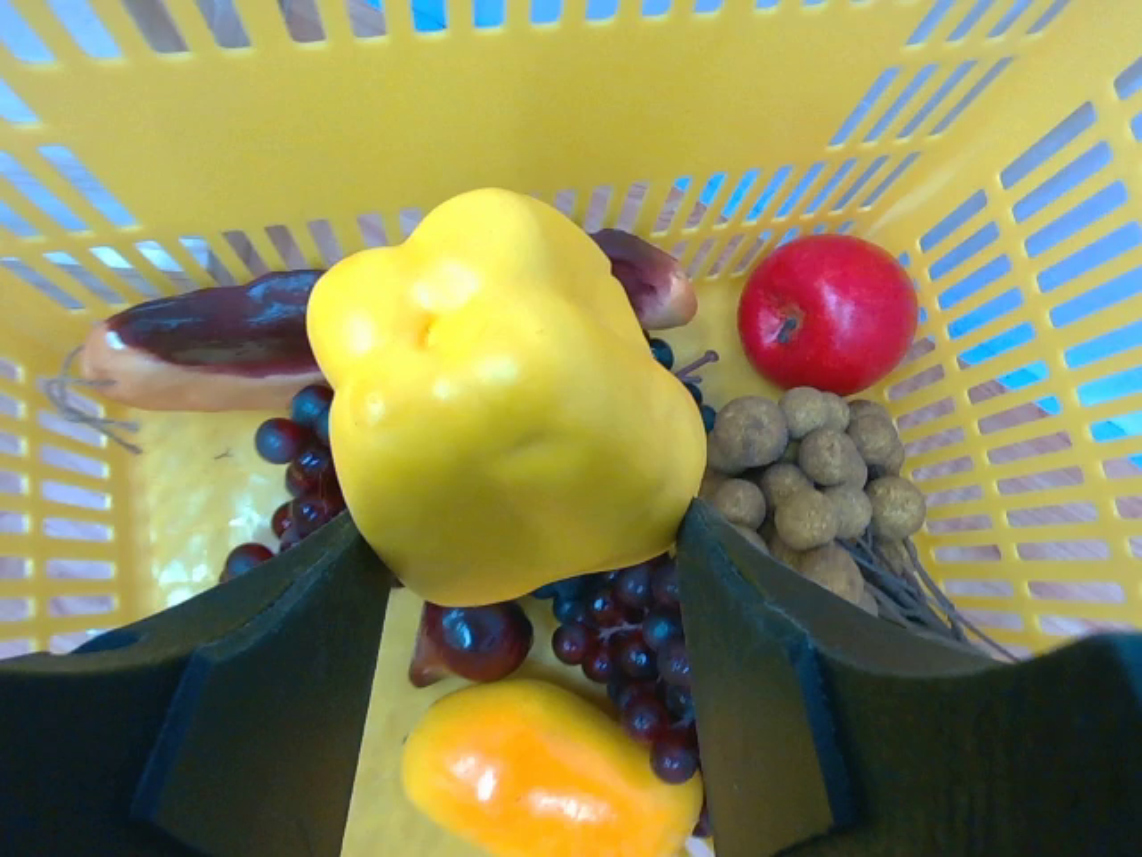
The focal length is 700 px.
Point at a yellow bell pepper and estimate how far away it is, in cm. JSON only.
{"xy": [518, 445], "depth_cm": 10.4}
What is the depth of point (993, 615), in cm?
31.1
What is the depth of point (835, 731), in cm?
6.4
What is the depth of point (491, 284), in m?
0.106
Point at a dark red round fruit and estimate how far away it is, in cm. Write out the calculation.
Location: (827, 311)
Edge pixels: (738, 304), (916, 322)
Span in pixels = sqrt((916 - 738)^2 + (322 - 304)^2) = 179 px
Actual span: about 8.0 cm
Depth = focal length * actual span / span in pixels = 700 * 8.0 / 179 = 31.3 cm
